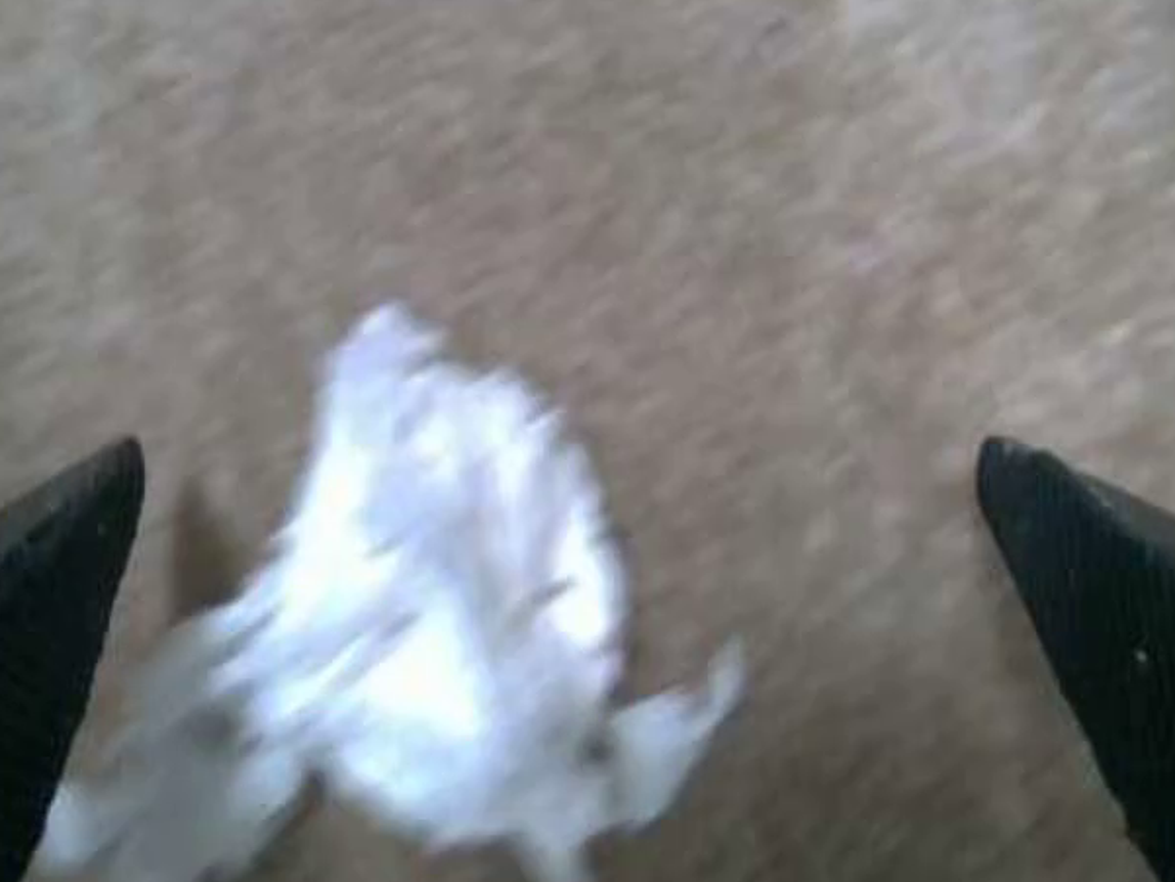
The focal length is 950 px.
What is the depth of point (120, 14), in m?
0.150
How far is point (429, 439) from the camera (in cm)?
13.4
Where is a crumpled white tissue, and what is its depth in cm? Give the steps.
Pixel: (413, 634)
Opposite edges: (234, 594), (619, 830)
Size in pixels = sqrt((619 - 234)**2 + (830 - 594)**2) = 452 px
Actual size ~ 5.7 cm
Distance = focal length * actual size / size in pixels = 950 * 5.7 / 452 = 12.0 cm
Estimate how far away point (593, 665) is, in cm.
12.5
